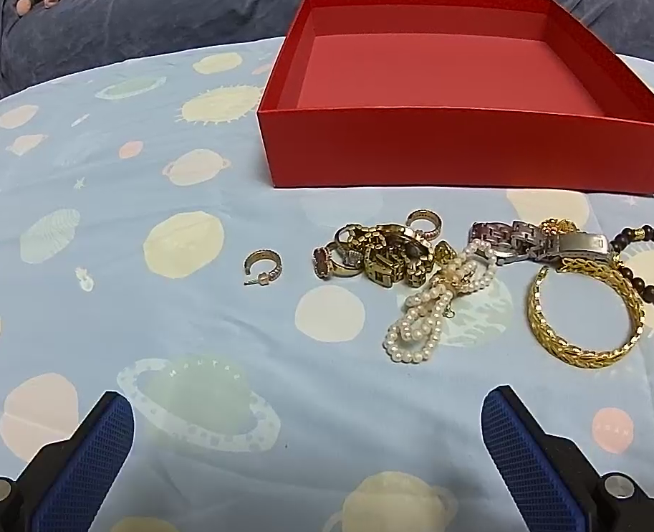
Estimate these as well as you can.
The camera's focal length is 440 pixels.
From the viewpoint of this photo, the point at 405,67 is 33.4 cm away.
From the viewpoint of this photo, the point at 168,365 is 17.6 cm away.
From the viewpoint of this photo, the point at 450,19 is 36.8 cm away.
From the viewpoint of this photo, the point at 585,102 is 29.1 cm away.
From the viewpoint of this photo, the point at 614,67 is 24.8 cm away.
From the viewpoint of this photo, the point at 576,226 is 21.0 cm away.
